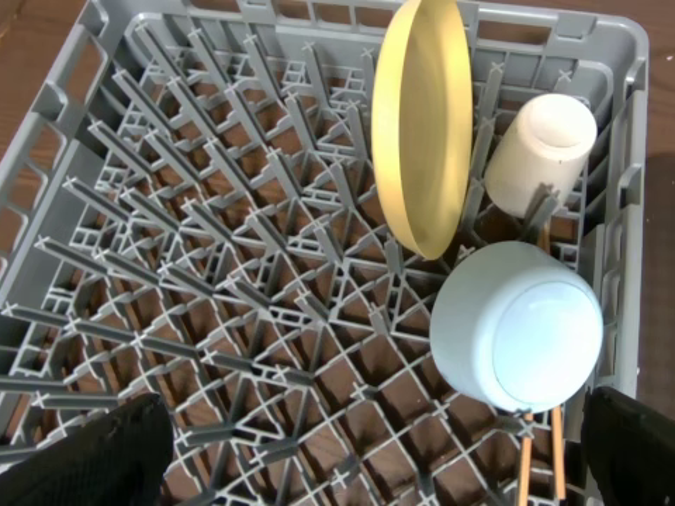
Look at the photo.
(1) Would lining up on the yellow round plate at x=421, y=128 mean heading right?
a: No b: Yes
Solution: b: Yes
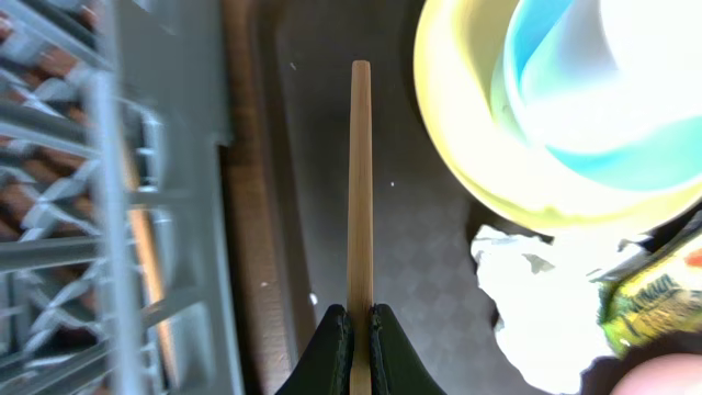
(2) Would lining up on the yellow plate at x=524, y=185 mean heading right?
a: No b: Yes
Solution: b: Yes
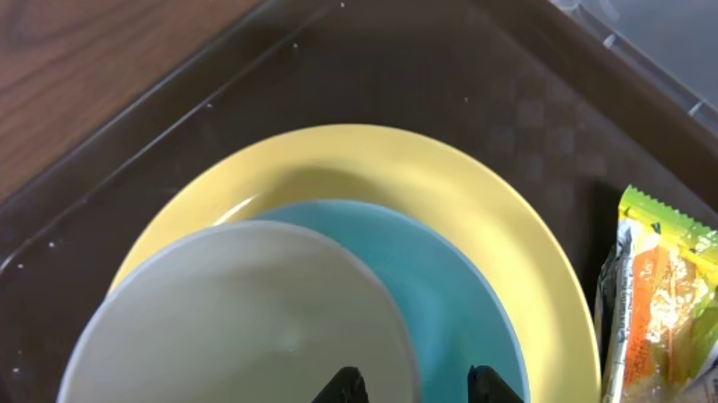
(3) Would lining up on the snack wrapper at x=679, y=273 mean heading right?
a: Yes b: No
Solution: a: Yes
